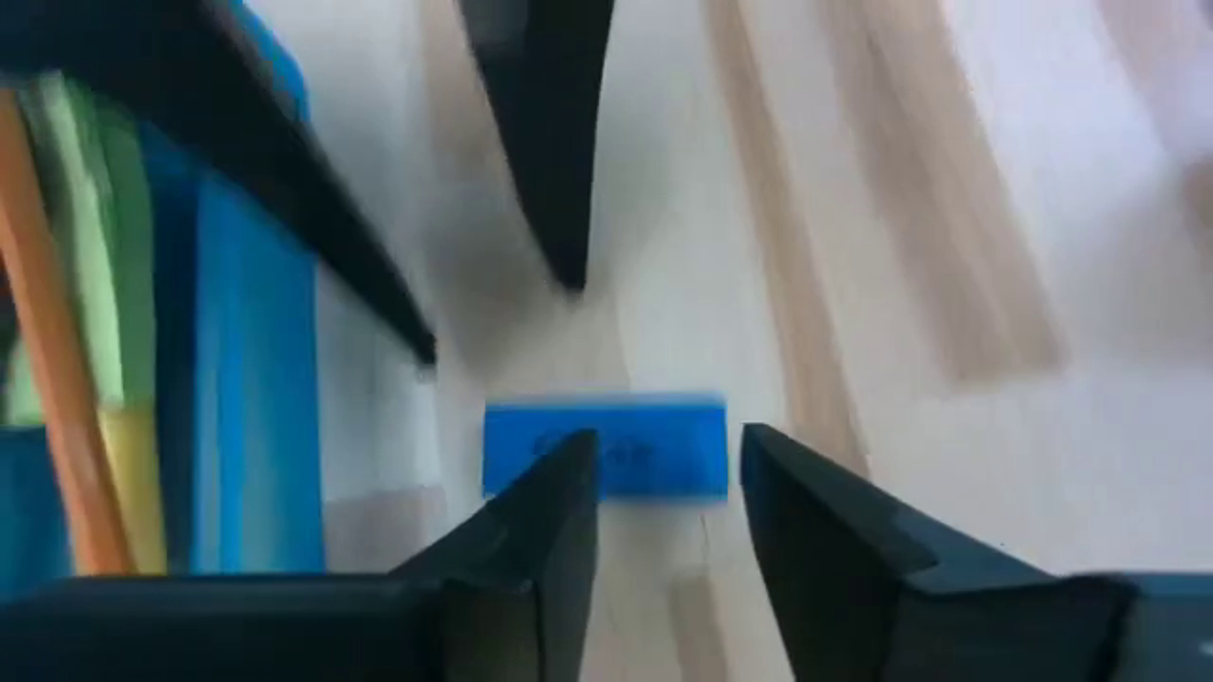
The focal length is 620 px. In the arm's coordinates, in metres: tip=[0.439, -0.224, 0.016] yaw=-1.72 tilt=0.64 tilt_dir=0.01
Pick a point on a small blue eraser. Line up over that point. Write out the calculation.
Small blue eraser: pixel (664, 432)
Where the gripper would land: (672, 462)
Offset right in the picture ≈ -0.002 m
Offset up in the picture ≈ 0.006 m
Picture right, in the arm's axes = (cos(yaw), sin(yaw)) = (cos(-1.72), sin(-1.72)) = (-0.149, -0.989)
Picture up, in the arm's axes = (-sin(yaw), cos(yaw)) = (0.989, -0.149)
Move = offset right · picture right + offset up · picture up = -0.002 · (-0.149, -0.989) + 0.006 · (0.989, -0.149) = (0.006, 0.001) m
Goal = tip + move = (0.439, -0.224) + (0.006, 0.001) = (0.445, -0.223) m
Distance to move = √(0.006² + 0.001²) = 0.006 m
Lined up already (within 0.02 m)? 0.006 < 0.02, so yes
